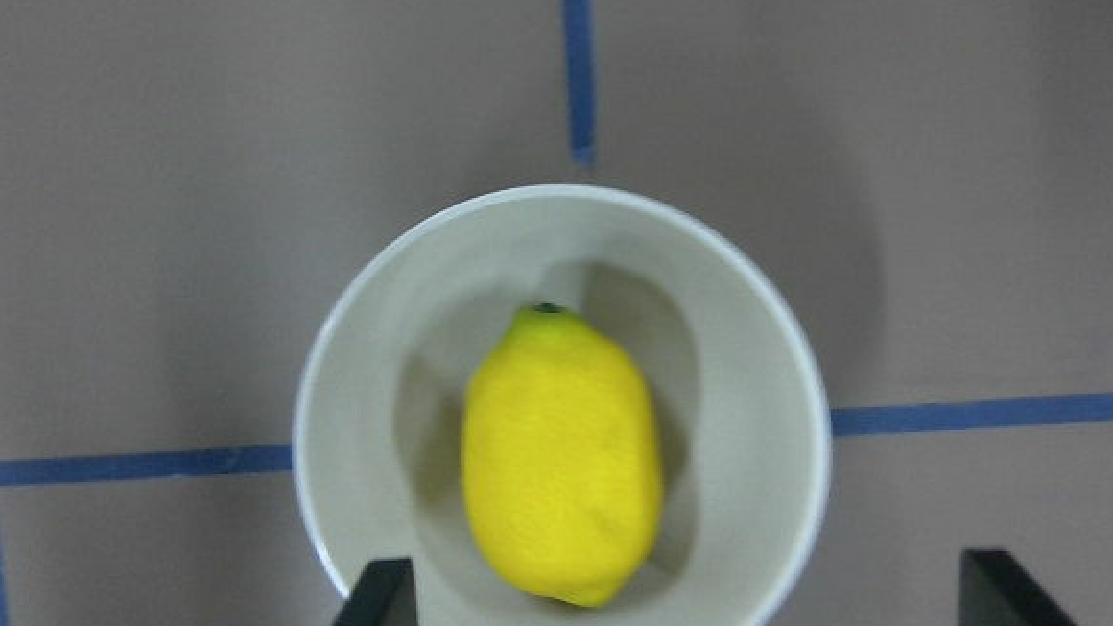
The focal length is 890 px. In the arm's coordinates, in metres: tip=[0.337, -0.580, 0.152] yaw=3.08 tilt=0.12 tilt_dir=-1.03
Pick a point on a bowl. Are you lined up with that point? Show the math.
Bowl: at (716, 342)
Where the gripper would land: (681, 409)
Error right in the picture ≈ 0.011 m
Error up in the picture ≈ 0.025 m
Picture right, in the arm's axes = (cos(yaw), sin(yaw)) = (cos(3.08), sin(3.08)) = (-0.998, 0.062)
Picture up, in the arm's axes = (-sin(yaw), cos(yaw)) = (-0.062, -0.998)
Move = error right × picture right + error up × picture up = 0.011 × (-0.998, 0.062) + 0.025 × (-0.062, -0.998) = (-0.013, -0.024) m
New position = tip + move = (0.337, -0.580) + (-0.013, -0.024) = (0.324, -0.604) m
Length of the move = √((-0.013)² + (-0.024)²) = 0.027 m
Lined up (within 0.02 m)? 0.027 ≥ 0.02, so no
